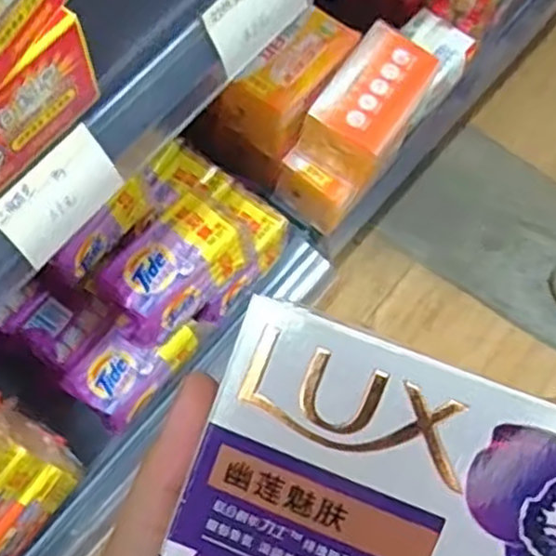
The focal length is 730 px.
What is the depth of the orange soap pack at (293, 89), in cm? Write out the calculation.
Edges: (328, 15), (245, 143)
Real size ~ 13.6 cm
Apparent size = sqrt((328 - 245)**2 + (143 - 15)**2) = 153 px
Depth = focal length * real size / apparent size = 730 * 13.6 / 153 = 64.9 cm
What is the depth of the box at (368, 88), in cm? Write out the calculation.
Edges: (383, 21), (299, 146)
Real size ~ 13.3 cm
Apparent size = sqrt((383 - 299)**2 + (146 - 21)**2) = 151 px
Depth = focal length * real size / apparent size = 730 * 13.3 / 151 = 64.3 cm
